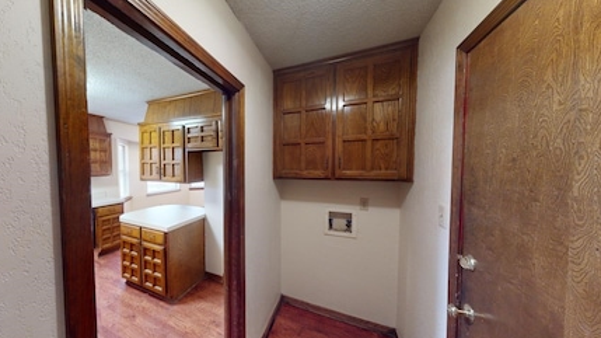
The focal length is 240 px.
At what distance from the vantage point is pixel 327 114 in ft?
6.40

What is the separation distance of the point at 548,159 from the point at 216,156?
7.51 ft

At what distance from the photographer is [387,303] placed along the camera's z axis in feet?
6.96

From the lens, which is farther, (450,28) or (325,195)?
(325,195)

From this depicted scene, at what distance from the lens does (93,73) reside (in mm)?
1629

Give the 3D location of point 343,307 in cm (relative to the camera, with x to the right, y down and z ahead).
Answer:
(29, 118, 217)

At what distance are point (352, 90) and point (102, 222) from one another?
3.76m

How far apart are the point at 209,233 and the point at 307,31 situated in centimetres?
212

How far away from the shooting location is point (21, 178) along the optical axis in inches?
14.1

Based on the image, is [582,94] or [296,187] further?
[296,187]

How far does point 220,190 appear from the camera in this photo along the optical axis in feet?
8.03

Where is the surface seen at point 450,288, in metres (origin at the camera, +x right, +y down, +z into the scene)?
(0.59, 0.52, 1.22)

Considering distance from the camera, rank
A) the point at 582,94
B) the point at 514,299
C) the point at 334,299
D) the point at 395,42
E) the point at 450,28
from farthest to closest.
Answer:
the point at 334,299
the point at 395,42
the point at 450,28
the point at 514,299
the point at 582,94

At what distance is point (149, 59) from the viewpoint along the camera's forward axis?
1563 millimetres

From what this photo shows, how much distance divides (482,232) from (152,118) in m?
2.78

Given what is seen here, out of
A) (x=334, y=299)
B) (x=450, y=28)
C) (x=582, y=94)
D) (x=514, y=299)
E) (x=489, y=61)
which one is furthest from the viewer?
(x=334, y=299)

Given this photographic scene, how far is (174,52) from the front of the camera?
0.89 m

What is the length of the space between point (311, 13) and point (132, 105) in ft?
7.79

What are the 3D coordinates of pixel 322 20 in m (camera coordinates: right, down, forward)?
(0.08, -0.83, 1.45)

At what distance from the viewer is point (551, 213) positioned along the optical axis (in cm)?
78

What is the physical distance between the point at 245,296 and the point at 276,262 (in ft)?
2.33

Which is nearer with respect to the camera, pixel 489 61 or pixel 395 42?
pixel 489 61

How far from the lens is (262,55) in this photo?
177cm
